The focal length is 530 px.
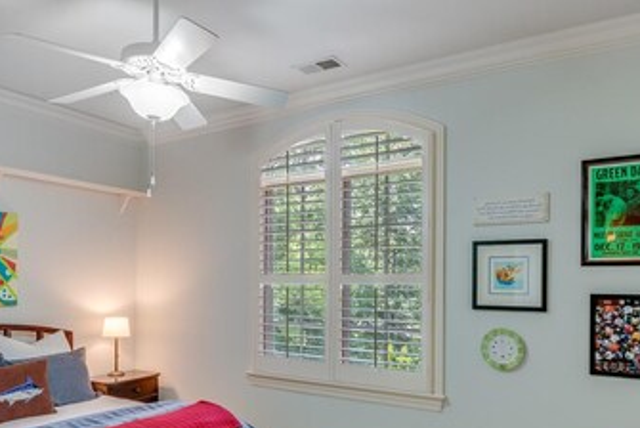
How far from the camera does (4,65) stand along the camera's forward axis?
11.7 ft

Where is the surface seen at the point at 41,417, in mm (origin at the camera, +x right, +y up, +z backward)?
(-1725, -1266, -3164)

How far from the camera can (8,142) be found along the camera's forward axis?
403cm

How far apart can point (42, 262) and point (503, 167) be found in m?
3.47

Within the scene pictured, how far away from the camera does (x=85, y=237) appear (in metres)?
4.50

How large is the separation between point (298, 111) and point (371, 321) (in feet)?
5.36

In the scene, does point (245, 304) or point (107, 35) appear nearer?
point (107, 35)

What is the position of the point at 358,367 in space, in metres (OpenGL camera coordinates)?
(0.26, -1.07, -3.56)

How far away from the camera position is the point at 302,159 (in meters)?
4.02

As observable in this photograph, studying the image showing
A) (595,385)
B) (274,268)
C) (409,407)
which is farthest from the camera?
(274,268)

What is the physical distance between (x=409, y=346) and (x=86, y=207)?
9.65 feet

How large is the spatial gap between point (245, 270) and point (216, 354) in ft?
2.46

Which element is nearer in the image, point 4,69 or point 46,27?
point 46,27

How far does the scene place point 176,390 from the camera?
448 centimetres

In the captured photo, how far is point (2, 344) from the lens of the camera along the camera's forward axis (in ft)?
11.9

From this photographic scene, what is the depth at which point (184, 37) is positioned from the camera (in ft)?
7.20

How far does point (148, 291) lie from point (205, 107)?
1.70 m

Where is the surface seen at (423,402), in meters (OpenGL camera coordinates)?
(0.66, -1.21, -3.28)

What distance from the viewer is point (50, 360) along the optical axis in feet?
11.7

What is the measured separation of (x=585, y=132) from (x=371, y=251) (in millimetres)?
1439

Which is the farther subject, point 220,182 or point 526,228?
point 220,182

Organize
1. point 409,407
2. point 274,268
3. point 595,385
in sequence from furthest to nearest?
point 274,268
point 409,407
point 595,385

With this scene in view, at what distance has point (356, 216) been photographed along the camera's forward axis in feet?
12.2
